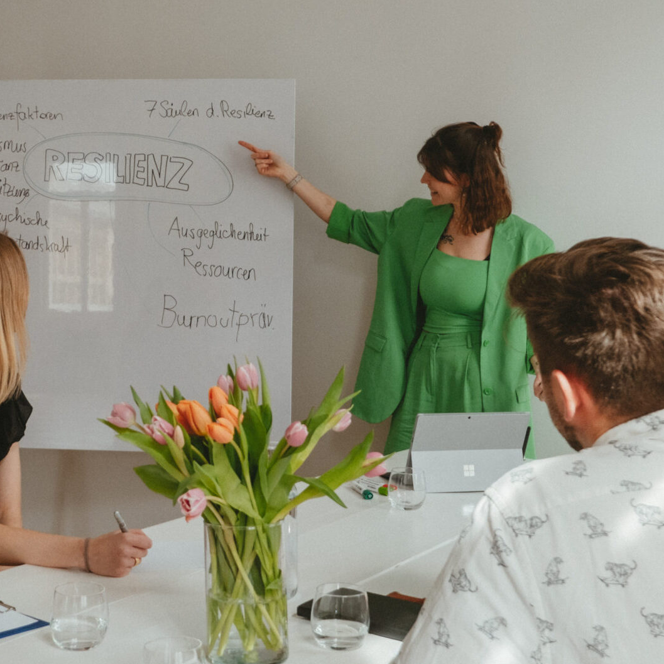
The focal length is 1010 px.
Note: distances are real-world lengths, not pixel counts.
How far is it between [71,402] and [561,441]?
1643mm

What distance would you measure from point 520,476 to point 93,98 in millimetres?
2670

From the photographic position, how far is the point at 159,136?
3.36 meters

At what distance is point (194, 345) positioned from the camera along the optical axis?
339cm

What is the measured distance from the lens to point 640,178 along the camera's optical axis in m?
3.13

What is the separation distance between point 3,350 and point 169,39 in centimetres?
195

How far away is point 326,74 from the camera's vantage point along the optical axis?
3432 mm

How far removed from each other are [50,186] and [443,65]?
1391 millimetres

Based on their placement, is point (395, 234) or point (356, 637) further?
point (395, 234)

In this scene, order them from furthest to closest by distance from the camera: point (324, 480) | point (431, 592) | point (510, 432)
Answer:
point (510, 432) → point (324, 480) → point (431, 592)

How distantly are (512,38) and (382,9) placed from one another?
446mm

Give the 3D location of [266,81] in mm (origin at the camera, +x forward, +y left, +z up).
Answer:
(3286, 214, 817)

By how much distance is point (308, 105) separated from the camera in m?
3.46

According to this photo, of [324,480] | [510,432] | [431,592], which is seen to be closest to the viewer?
[431,592]

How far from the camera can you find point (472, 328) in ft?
10.3

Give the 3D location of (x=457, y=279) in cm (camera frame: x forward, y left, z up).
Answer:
(307, -37, 16)

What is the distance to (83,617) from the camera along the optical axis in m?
1.38

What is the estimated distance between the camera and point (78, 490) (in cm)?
384

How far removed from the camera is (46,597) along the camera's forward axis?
1.58m

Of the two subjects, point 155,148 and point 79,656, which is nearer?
point 79,656

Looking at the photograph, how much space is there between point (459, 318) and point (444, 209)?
1.11 ft

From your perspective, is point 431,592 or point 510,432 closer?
point 431,592

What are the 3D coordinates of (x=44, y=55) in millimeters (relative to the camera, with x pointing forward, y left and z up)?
(3745, 1089, 1048)
